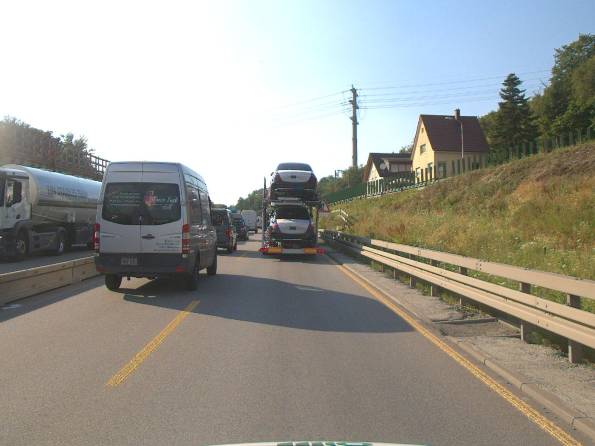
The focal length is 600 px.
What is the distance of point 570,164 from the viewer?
2981cm

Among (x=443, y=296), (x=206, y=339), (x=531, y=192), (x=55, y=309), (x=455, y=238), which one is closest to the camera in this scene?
(x=206, y=339)

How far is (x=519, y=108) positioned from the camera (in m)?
72.3

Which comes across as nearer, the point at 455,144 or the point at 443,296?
the point at 443,296

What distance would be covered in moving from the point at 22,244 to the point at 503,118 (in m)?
66.1

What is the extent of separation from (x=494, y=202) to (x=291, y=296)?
22.1 metres

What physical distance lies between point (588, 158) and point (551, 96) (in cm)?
4054

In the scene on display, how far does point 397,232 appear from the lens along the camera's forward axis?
3081 cm

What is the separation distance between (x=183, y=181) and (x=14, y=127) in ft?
86.6

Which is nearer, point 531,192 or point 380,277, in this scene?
point 380,277

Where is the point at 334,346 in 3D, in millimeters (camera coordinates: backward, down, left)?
(-7430, 1461, -450)

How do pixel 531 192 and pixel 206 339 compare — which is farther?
pixel 531 192

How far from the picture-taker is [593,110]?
144 ft

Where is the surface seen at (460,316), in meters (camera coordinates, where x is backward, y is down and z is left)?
(-9.66, 1.43, -2.61)

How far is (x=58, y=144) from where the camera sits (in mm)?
40932

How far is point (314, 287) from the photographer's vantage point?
46.2 feet

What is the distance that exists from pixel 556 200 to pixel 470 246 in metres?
6.20

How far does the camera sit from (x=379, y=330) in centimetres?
862

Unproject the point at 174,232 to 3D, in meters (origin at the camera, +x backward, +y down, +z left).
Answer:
(-11.62, 0.17, 2.37)

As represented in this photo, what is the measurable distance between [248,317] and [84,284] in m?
6.08

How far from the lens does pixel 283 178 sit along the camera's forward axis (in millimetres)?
22920

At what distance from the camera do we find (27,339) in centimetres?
764

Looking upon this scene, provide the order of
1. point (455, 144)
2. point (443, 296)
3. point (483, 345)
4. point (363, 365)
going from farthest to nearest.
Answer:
point (455, 144) → point (443, 296) → point (483, 345) → point (363, 365)
